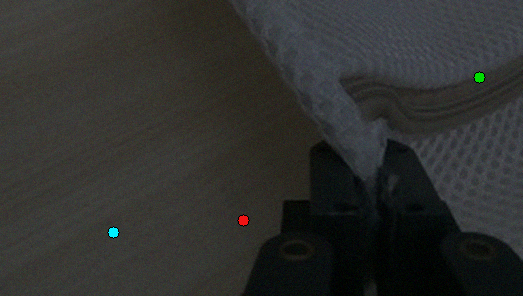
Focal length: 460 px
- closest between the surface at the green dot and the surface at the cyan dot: the surface at the cyan dot
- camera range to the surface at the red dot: 133 millimeters
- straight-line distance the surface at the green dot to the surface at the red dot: 94 millimeters
